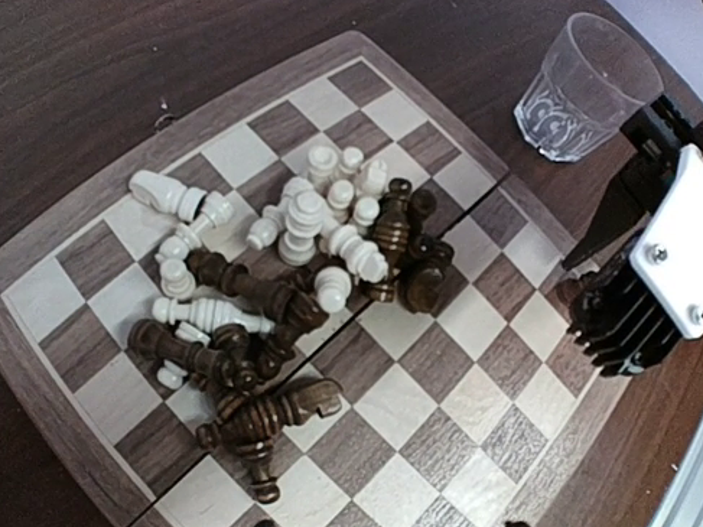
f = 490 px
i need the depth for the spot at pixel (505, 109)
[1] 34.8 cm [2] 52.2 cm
[1] 34.8 cm
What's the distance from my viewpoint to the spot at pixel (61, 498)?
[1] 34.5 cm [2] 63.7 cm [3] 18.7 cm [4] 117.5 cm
[3] 18.7 cm
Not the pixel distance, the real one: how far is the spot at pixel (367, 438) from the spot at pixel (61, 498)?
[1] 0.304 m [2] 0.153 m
[2] 0.153 m
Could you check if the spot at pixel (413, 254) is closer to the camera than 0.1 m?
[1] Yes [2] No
[2] No
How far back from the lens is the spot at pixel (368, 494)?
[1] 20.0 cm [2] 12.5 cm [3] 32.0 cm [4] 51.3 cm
[1] 20.0 cm
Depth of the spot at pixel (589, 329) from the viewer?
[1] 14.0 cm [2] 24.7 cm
[1] 14.0 cm
